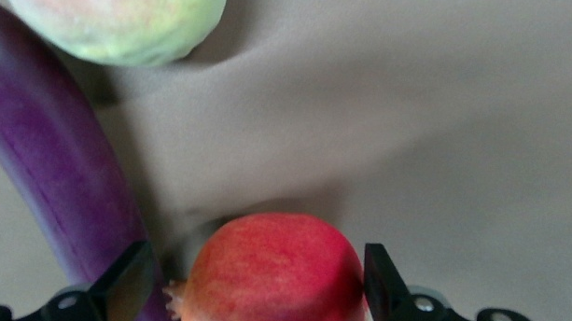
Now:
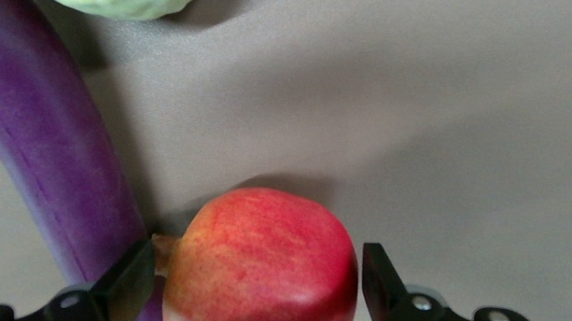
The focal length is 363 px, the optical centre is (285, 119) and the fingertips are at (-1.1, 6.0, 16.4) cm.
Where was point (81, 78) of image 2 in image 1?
[95, 118]
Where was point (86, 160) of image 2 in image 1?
[100, 195]
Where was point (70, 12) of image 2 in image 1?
[85, 63]
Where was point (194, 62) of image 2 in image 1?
[200, 97]
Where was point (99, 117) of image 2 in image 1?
[112, 153]
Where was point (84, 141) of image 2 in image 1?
[98, 177]
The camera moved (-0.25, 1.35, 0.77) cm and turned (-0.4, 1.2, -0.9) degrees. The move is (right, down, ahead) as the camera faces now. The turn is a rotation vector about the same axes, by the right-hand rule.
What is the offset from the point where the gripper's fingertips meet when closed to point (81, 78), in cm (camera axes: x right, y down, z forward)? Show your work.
Same point in image 1: (95, 118)
Lens distortion: small
Corrected for the turn = (95, 118) rotated by (0.4, -1.2, 0.9) degrees = (85, 112)
Parallax in y = 112 - 78 = 34 px
Pixels from centre = 112 - 119 = -7 px
Depth = (focal length * move down - pixels from centre * move ahead) / parallax = (363 * 1.35 - (-7) * 0.77) / 34 = (490.05 - (-5.39)) / 34 = 495.44 / 34 = 14.6 cm
Right of the camera = (x - centre x) * depth / focal length = (81 - 285) * 14.6 / 363 = -8.2 cm
Down from the camera = (y - centre y) * depth / focal length = (78 - 119) * 14.6 / 363 = -1.6 cm
Offset = (right, down, depth) - fingertips = (-8.2, -1.6, 14.6) - (-1.1, 6.0, 16.4) = (-7.1, -7.6, -1.8) cm
Between the fingers? no
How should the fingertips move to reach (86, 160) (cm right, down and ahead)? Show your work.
Same point in image 1: (100, 195)
Lens distortion: small
Corrected for the turn = (100, 195) rotated by (0.4, -1.2, 0.9) degrees = (89, 190)
Parallax in y = 190 - 160 = 30 px
Pixels from centre = 190 - 119 = 71 px
Depth = (focal length * move down - pixels from centre * move ahead) / parallax = (363 * 1.35 - 71 * 0.77) / 30 = (490.05 - 54.67) / 30 = 435.38 / 30 = 14.5 cm
Right of the camera = (x - centre x) * depth / focal length = (86 - 285) * 14.5 / 363 = -7.9 cm
Down from the camera = (y - centre y) * depth / focal length = (160 - 119) * 14.5 / 363 = 1.6 cm
Offset = (right, down, depth) - fingertips = (-7.9, 1.6, 14.5) - (-1.1, 6.0, 16.4) = (-6.8, -4.4, -1.9) cm
Between the fingers? no
